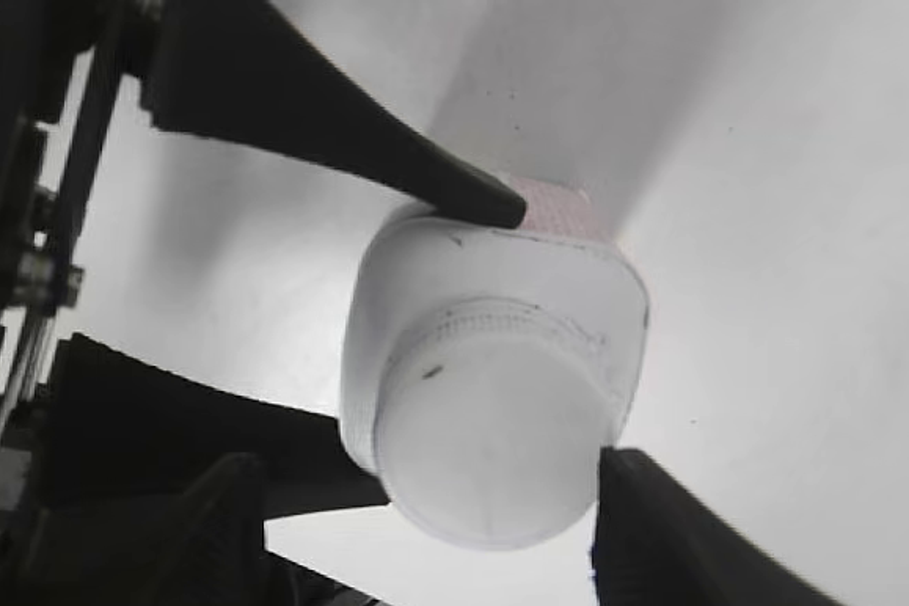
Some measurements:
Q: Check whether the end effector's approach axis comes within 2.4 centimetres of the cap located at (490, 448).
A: Yes.
